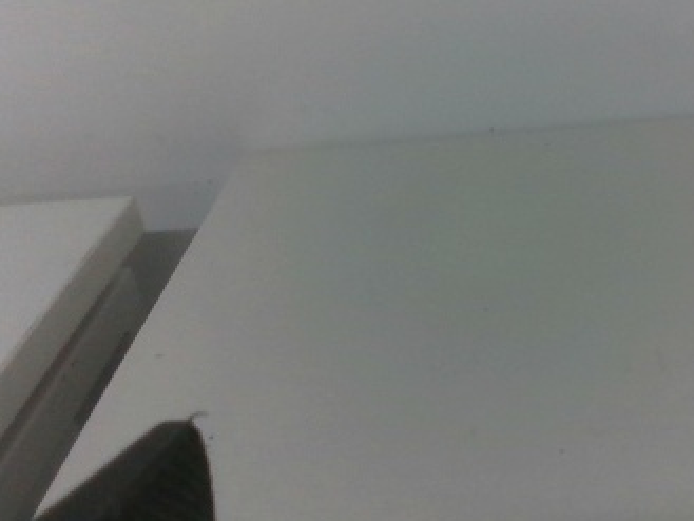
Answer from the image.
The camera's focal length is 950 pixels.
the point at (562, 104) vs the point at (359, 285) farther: The point at (562, 104)
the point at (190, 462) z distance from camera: 11.4 cm
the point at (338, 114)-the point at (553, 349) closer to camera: The point at (553, 349)
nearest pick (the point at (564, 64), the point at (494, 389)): The point at (494, 389)
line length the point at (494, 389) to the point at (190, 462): 30.4 cm
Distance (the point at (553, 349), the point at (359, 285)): 11.8 cm
